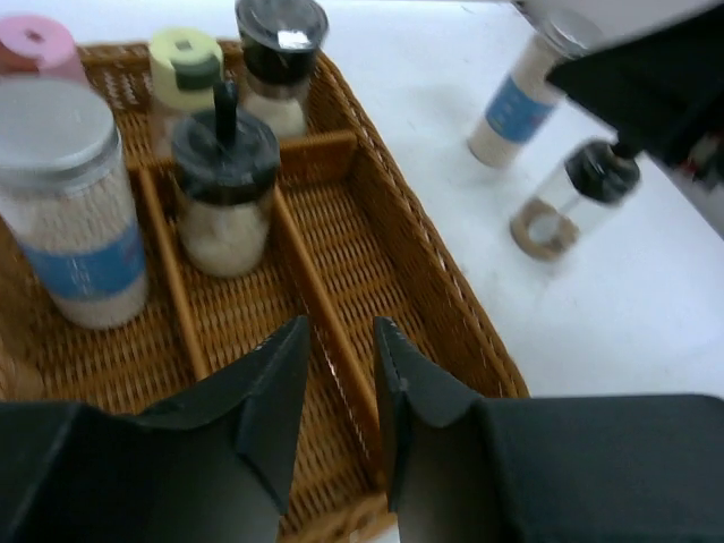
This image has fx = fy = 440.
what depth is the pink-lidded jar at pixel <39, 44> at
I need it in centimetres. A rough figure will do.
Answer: 26 cm.
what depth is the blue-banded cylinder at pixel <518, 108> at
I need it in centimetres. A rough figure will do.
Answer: 43 cm.
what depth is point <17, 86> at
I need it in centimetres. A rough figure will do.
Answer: 19 cm.
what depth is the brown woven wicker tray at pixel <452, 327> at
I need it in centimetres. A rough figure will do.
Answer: 33 cm.
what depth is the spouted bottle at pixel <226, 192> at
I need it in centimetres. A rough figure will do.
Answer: 25 cm.
